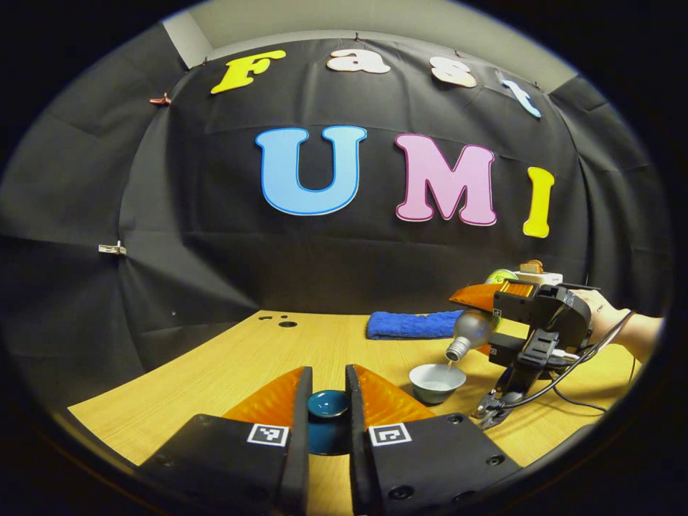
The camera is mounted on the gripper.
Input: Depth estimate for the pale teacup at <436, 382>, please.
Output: 10.2 inches.
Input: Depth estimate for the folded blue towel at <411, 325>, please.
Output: 22.7 inches.
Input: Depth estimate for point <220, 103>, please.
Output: 22.4 inches.
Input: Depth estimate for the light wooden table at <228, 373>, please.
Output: 11.5 inches.
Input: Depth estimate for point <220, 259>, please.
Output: 26.3 inches.
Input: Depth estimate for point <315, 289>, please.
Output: 27.8 inches.
